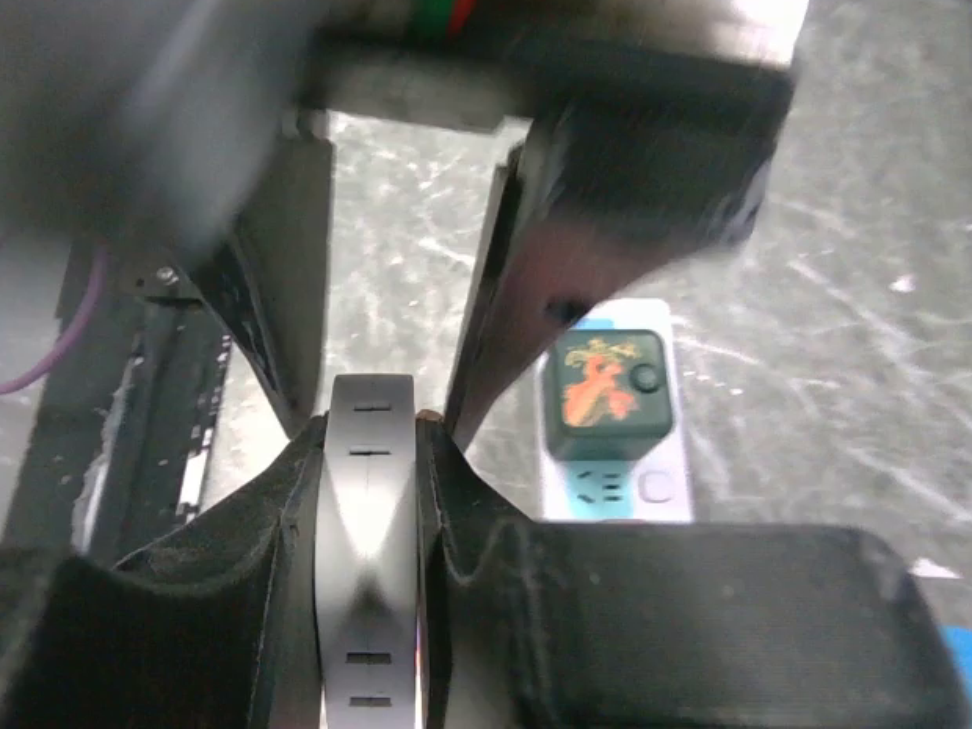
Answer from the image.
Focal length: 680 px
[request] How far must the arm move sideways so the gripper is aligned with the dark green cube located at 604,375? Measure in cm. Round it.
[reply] 10 cm to the right
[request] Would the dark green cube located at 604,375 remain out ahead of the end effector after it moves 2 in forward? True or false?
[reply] True
